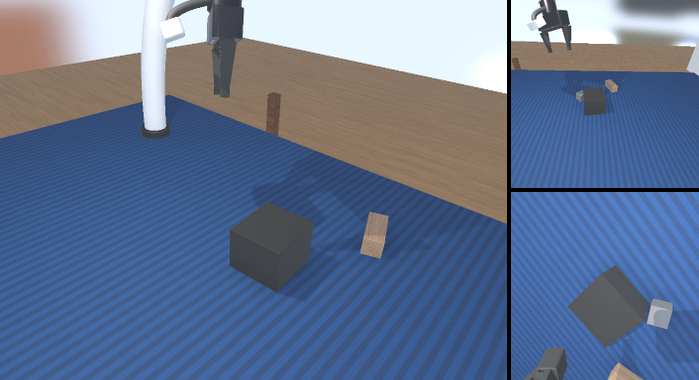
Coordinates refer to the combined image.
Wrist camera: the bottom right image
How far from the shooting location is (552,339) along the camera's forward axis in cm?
51.0

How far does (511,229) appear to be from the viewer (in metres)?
0.450

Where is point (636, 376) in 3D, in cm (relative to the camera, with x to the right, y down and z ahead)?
(8.1, 22.6, 44.4)

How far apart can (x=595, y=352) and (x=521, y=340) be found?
238 mm

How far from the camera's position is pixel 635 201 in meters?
0.336

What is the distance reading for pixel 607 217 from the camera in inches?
14.25

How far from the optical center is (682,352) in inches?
15.22

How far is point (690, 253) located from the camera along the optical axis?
1.071 ft

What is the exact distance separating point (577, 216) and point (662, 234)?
17.7 cm

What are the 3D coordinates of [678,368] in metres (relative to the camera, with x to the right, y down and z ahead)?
(0.170, 0.190, 0.401)

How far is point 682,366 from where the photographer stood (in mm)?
396

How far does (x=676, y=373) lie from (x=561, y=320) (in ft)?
1.014

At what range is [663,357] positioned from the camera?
1.335 feet

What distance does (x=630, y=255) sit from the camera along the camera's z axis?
36.7 centimetres

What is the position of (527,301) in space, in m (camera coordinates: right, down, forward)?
(-0.207, 0.042, 0.500)
